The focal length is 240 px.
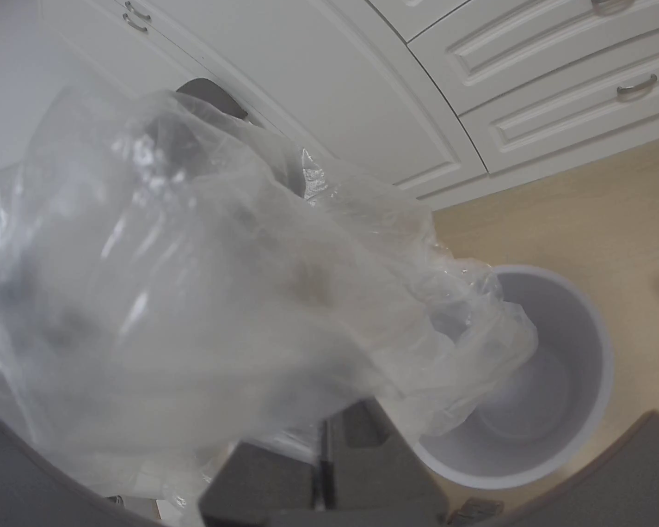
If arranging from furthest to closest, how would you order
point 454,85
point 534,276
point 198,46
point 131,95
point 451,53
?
point 131,95
point 198,46
point 454,85
point 451,53
point 534,276

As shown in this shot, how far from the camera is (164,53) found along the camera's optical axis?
42.7 cm

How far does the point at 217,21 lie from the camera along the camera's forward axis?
0.339 metres

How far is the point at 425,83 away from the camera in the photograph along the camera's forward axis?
37.7 centimetres

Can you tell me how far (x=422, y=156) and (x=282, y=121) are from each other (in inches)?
15.07

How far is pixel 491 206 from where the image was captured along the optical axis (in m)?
0.555

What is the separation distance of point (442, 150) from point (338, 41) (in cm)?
33.8

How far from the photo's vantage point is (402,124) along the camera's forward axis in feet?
1.573

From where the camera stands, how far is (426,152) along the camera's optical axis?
1.722ft

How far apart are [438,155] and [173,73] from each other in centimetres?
79.2

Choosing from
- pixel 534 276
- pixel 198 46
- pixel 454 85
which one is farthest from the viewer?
pixel 198 46

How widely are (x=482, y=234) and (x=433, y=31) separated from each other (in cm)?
46.4

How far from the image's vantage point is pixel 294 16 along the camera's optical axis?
1.038 ft

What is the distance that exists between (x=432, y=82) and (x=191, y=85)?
59.1cm

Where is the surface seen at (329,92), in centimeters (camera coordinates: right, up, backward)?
(0.5, 38.5, -46.1)

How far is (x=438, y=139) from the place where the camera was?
0.481 meters

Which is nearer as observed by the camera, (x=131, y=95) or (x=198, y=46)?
(x=198, y=46)

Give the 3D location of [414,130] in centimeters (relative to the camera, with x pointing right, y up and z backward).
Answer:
(20.0, 30.0, -48.3)

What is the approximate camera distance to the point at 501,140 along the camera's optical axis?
1.375 feet

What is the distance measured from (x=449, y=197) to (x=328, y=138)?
1.245 ft

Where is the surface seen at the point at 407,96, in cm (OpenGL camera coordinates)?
(17.0, 34.2, -41.6)

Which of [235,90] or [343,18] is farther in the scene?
[235,90]

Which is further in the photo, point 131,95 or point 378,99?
point 131,95
